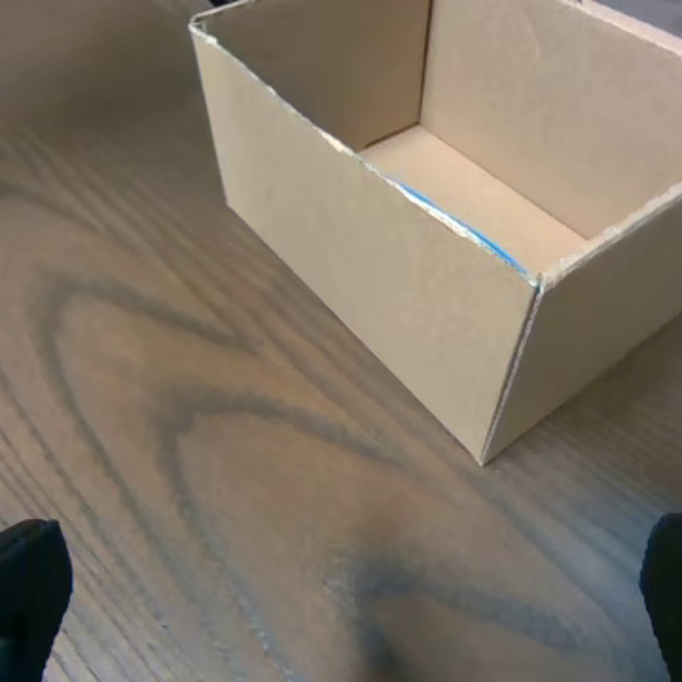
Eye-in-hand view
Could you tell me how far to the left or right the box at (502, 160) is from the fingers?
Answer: 3.2 inches right
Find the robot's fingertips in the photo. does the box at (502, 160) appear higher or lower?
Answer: higher
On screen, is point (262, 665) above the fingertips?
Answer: no
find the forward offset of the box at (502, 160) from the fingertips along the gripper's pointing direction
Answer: 10.6 inches
